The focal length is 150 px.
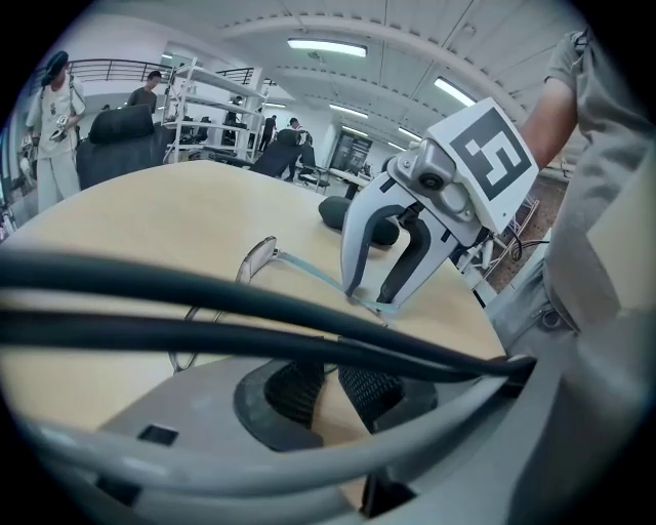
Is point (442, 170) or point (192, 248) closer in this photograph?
point (442, 170)

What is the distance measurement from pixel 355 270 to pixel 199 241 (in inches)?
6.96

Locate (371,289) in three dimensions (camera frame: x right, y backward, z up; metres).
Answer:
(0.049, -0.183, -0.035)

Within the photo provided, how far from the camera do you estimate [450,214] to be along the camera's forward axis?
0.338 feet

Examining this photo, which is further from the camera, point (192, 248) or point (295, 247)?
point (295, 247)

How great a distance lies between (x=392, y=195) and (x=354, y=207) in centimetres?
3.2

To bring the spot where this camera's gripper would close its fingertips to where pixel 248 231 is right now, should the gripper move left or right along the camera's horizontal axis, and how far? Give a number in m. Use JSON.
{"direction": "left", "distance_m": 0.121}

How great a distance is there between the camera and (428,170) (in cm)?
8.2

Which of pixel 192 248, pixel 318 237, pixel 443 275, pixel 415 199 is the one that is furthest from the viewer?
pixel 443 275

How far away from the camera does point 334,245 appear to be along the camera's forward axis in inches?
9.46

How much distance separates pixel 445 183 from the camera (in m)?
0.08

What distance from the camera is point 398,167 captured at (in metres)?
0.10

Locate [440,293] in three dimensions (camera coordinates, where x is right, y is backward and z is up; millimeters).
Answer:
(191, -236, -57)

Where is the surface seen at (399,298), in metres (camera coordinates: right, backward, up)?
(0.062, -0.132, -0.034)

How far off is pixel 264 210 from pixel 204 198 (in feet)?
0.40

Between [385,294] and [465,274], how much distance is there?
2941 mm

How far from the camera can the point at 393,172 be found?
4.13 inches

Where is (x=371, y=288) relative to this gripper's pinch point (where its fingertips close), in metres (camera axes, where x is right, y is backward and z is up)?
(0.042, -0.075, 0.020)

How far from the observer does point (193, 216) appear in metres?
0.18

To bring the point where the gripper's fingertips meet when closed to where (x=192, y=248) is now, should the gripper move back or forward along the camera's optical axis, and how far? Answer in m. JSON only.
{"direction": "forward", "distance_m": 0.025}

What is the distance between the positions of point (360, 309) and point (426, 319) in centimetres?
9.7

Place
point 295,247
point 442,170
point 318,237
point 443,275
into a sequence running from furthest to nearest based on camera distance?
point 443,275, point 318,237, point 295,247, point 442,170

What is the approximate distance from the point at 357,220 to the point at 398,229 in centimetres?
20.8

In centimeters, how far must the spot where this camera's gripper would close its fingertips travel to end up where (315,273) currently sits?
7.5

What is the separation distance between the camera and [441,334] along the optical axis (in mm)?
155

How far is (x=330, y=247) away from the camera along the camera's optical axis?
0.760ft

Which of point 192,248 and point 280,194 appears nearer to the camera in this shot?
point 192,248
